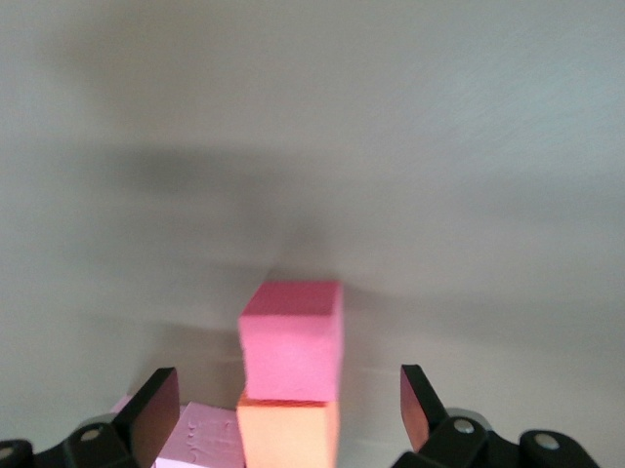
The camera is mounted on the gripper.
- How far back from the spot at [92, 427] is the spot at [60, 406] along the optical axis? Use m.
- 0.235 m
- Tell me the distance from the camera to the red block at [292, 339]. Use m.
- 0.226 m
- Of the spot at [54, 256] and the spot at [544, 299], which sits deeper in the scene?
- the spot at [54, 256]
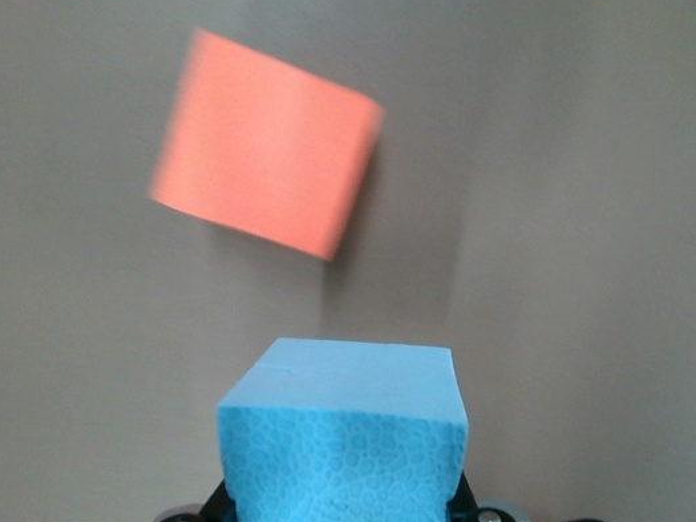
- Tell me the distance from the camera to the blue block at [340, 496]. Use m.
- 0.121 m
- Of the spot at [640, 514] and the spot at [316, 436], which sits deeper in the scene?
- the spot at [640, 514]
